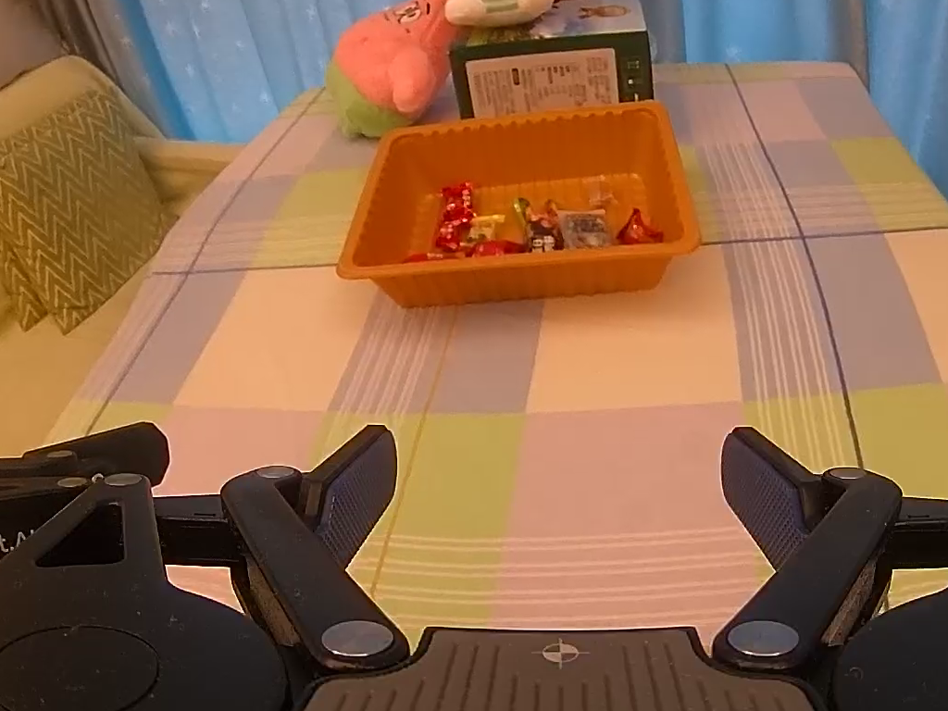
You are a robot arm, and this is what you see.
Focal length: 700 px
Question: To put the green box @ (x=589, y=52) where the zigzag cushion @ (x=64, y=194) is, should it go right or left in the photo?
Answer: Left

Question: Answer right or left: where is the zigzag cushion @ (x=64, y=194) relative to the tray @ (x=542, y=156) in the photo?
Answer: Left

Question: In the image, to move the green box @ (x=589, y=52) to the zigzag cushion @ (x=64, y=194), is the direction down or up?
Answer: Down

Question: Does moving the zigzag cushion @ (x=64, y=194) to where the tray @ (x=542, y=156) is mean moving it farther from the camera or closer to the camera?
Answer: Closer

